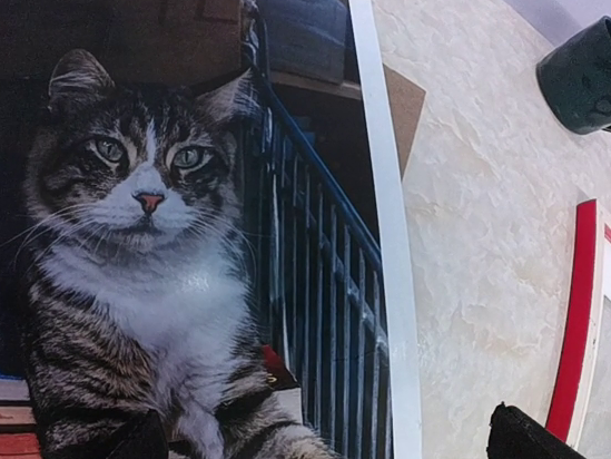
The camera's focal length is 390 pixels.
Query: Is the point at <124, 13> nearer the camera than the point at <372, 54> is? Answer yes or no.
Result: yes
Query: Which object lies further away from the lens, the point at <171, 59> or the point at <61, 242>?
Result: The point at <171, 59> is further.
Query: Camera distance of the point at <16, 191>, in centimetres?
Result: The depth is 13.2 cm.
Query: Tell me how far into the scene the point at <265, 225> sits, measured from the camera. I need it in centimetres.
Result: Estimated at 16.6 cm.
